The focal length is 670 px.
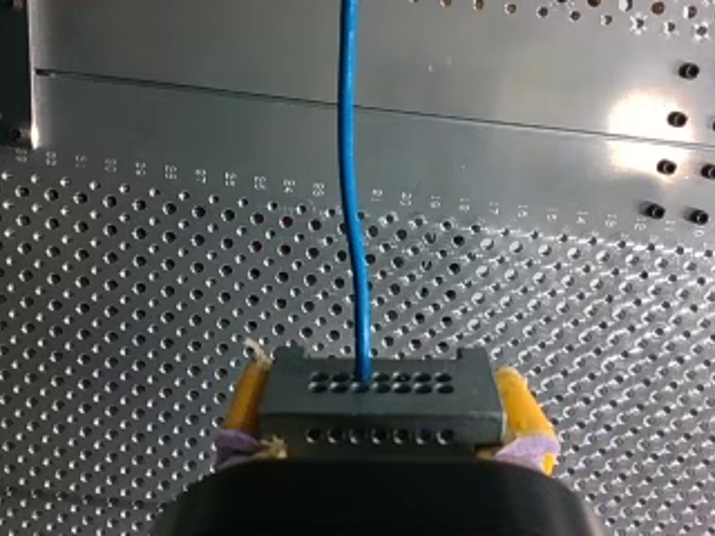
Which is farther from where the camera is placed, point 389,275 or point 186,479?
point 186,479

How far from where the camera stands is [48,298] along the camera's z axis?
487 mm

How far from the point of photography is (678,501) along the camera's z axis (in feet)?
1.683

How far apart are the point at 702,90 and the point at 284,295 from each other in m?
0.306

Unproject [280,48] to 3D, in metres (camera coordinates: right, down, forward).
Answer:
(-0.049, -0.139, 0.432)

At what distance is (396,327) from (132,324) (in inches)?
7.49

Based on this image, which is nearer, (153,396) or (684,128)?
(684,128)

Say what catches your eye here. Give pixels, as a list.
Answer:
- dark connector [385,409]

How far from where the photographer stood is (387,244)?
46.8cm

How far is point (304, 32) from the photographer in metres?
0.429

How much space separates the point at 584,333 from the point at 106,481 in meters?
0.382

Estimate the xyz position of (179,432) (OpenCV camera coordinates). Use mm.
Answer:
(-136, 126, 515)

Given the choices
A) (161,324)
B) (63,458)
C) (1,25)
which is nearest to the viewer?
(1,25)

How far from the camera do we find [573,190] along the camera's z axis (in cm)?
44.9

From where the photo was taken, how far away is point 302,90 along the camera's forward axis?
0.439 m

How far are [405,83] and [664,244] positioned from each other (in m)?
0.207

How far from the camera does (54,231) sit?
1.549ft

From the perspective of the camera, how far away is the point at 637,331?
475 millimetres
